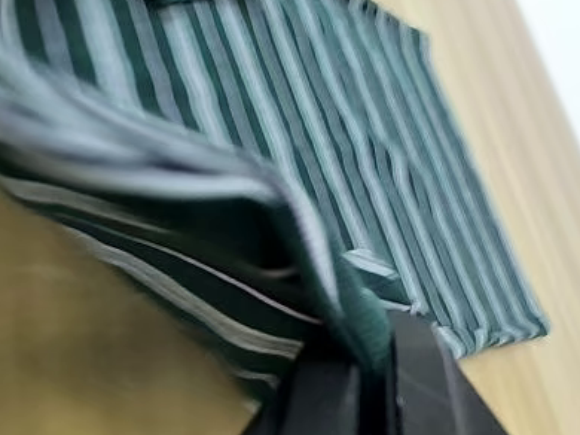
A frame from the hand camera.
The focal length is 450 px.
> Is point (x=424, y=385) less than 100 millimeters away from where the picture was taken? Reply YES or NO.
YES
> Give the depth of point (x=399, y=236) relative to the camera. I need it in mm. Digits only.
280
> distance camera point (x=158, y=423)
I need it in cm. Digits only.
15.2
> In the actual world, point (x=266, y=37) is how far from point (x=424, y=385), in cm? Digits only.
26.0
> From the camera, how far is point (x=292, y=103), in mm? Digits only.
279
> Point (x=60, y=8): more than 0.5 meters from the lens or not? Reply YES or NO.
NO
